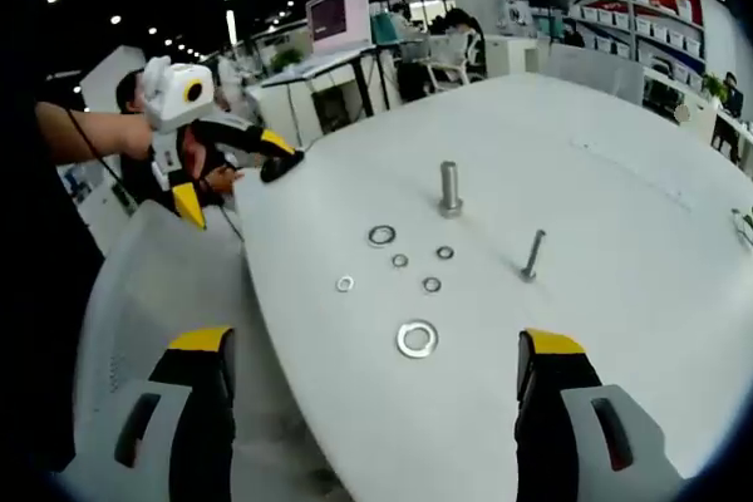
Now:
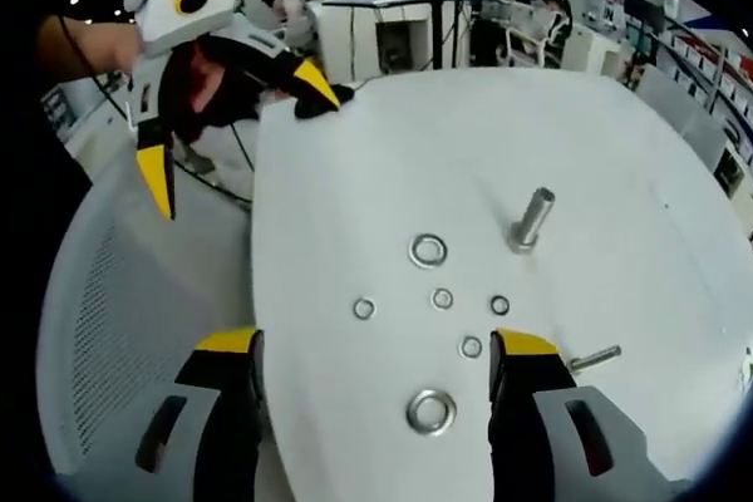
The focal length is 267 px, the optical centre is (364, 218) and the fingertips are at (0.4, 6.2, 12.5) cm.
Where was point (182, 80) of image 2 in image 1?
[183, 154]
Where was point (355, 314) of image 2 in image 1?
[338, 290]
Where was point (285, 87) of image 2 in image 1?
[257, 149]
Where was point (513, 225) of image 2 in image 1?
[441, 199]
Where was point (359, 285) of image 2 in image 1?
[336, 271]
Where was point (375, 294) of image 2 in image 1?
[350, 273]
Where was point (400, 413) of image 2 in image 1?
[391, 345]
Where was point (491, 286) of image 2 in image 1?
[434, 243]
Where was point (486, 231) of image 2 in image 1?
[421, 210]
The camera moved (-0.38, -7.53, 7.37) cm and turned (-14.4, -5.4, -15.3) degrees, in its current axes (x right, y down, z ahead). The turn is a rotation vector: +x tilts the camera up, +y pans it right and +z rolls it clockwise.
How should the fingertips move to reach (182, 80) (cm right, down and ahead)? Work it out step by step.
Same point in image 1: (183, 154)
Lens distortion: too large to triangulate
Depth by eye ≈ 13.9 cm
Right of the camera ≈ -13.1 cm
Down from the camera ≈ -9.8 cm
Offset = (right, down, depth) − fingertips = (-13.1, -9.8, 13.9) − (0.4, 6.2, 12.5) = (-13.5, -16.0, 1.4) cm
Is that point where the fingertips would close? no
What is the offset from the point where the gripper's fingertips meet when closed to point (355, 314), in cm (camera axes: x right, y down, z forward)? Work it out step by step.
Same point in image 1: (338, 290)
Lens distortion: small
Corrected for the turn = (338, 290) rotated by (14.4, 5.4, 15.3) degrees = (355, 216)
Parallax in y = 216 − 314 = -98 px
Pixels from centre = 216 − 218 = -2 px
Depth = (focal length × move down − pixels from centre × move ahead) ÷ parallax = (267 × (-7.53) − (-2) × 7.37) ÷ (-98) = (-2010.51 − (-14.74)) ÷ (-98) = -1995.77 ÷ (-98) = 20.4 cm
Right of the camera ≈ -0.7 cm
Down from the camera ≈ 7.7 cm
Offset = (right, down, depth) − fingertips = (-0.7, 7.7, 20.4) − (0.4, 6.2, 12.5) = (-1.1, 1.5, 7.9) cm
Is that point where the fingertips would close? no
